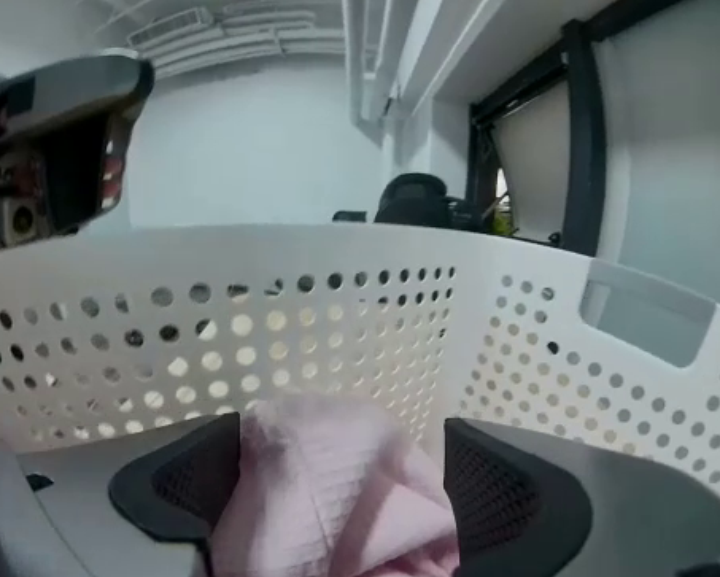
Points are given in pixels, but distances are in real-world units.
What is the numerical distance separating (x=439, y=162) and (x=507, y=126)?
1.558 ft

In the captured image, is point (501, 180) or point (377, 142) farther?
point (377, 142)

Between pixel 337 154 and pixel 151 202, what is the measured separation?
229.5 cm

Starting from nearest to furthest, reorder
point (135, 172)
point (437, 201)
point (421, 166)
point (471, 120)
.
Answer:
point (437, 201) → point (471, 120) → point (421, 166) → point (135, 172)

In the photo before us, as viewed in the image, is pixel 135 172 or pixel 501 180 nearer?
pixel 501 180

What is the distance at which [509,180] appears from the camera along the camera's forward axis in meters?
1.37

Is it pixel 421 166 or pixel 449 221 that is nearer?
pixel 449 221

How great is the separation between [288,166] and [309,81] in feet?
3.24

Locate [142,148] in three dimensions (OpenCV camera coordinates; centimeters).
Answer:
(-257.6, -176.5, 200.6)

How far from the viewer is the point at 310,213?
8.254 ft

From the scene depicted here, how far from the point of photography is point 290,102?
2.17 metres

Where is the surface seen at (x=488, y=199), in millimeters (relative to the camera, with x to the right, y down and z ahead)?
(871, -602, 1492)

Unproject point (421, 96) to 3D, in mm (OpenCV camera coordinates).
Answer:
(516, -1524, 1618)

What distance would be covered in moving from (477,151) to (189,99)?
120.91 inches

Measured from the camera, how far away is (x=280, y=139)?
226.4 centimetres

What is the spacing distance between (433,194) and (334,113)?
2211 mm

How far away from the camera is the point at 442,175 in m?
1.48

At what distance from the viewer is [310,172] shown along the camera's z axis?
239.5 centimetres

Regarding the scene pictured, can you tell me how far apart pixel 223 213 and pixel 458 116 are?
95.89 inches

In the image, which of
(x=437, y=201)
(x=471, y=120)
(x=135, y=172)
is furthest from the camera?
(x=135, y=172)

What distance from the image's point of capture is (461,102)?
130.8 cm

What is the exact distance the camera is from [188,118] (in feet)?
6.71

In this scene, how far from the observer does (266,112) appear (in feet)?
7.10
